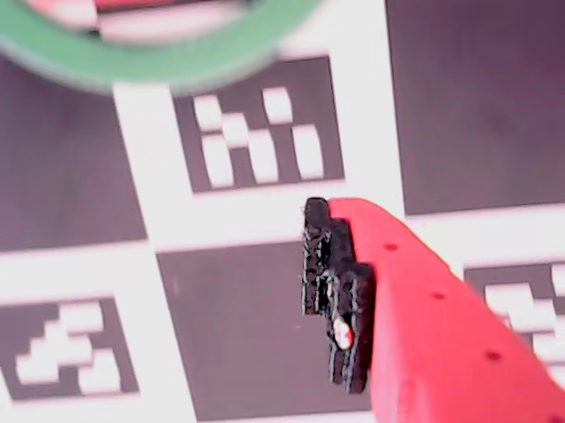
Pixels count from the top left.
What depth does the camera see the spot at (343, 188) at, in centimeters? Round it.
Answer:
16cm
